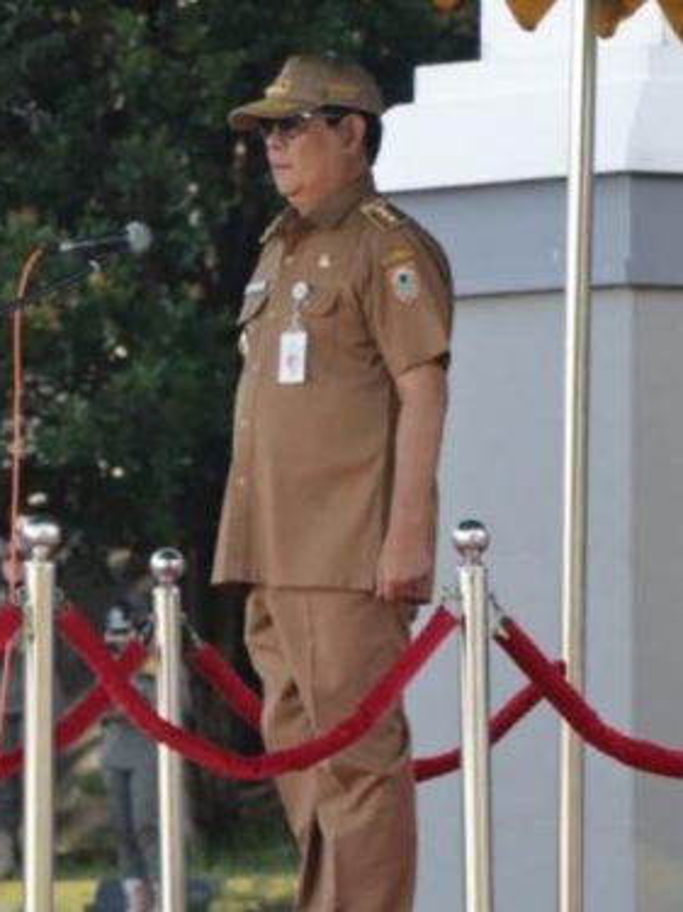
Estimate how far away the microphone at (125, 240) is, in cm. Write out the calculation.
Edge pixels: (58, 244), (154, 240)
True size across the line of sight ≈ 25.6 cm
Size in the image = √((154 − 58)² + (244 − 240)²) = 96 px
Focal length ≈ 6540 px
Distance from the camera = focal length × true size ÷ size in the image = 6540 × 25.6 ÷ 96 = 1744.0 cm
